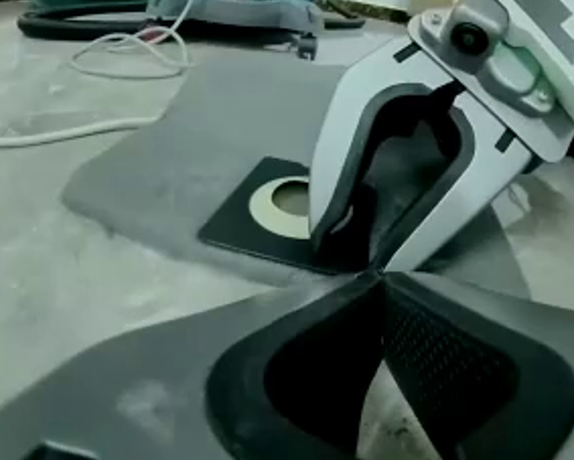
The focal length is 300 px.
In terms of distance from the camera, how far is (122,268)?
0.16 m

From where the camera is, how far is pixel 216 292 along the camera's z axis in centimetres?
15.9

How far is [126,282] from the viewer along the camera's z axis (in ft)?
0.52

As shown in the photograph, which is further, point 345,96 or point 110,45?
point 110,45

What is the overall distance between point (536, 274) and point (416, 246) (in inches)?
4.38

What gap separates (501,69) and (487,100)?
0.054ft

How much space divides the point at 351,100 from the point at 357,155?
0.03 meters

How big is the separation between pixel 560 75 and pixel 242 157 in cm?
21.4

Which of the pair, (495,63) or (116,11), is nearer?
(495,63)

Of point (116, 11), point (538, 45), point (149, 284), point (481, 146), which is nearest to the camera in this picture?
point (538, 45)

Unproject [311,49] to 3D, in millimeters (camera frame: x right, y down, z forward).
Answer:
(32, -332, 508)

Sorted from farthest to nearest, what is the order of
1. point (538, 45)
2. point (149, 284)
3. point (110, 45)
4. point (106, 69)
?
1. point (110, 45)
2. point (106, 69)
3. point (149, 284)
4. point (538, 45)

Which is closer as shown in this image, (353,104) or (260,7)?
(353,104)

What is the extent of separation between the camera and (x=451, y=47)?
0.10m

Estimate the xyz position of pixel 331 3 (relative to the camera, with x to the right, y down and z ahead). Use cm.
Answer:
(19.1, -126.1, 140.0)

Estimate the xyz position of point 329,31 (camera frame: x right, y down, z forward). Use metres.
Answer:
(0.118, -0.674, 0.899)

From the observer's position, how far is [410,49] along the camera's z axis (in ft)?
0.40

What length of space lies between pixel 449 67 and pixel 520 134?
0.05 meters

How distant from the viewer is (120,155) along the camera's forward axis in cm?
23.0

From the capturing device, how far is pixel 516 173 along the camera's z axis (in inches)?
4.45

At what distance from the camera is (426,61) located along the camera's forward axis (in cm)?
11.9

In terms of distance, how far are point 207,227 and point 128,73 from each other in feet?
1.04

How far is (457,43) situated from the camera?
0.329 feet
